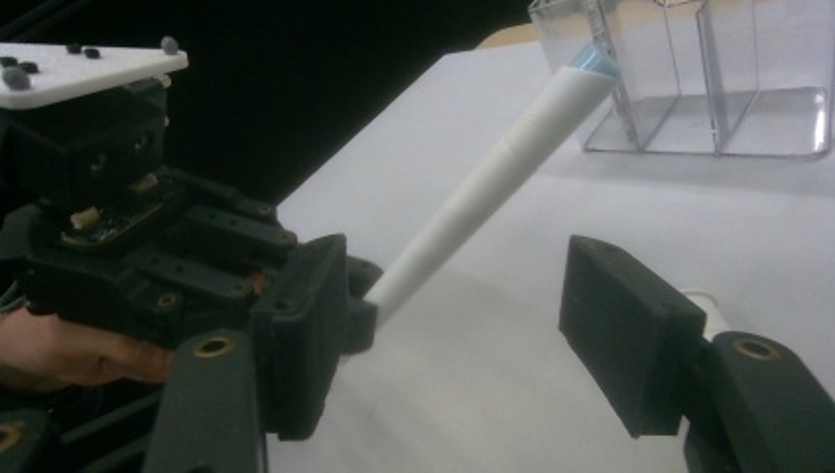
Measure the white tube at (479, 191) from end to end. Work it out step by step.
True size ~ 9.9 cm
Edges: (374, 303), (606, 58)
Apparent size = sqrt((606 - 374)**2 + (303 - 58)**2) = 337 px
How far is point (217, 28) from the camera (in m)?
1.01
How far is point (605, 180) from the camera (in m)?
0.26
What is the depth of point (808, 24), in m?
0.18
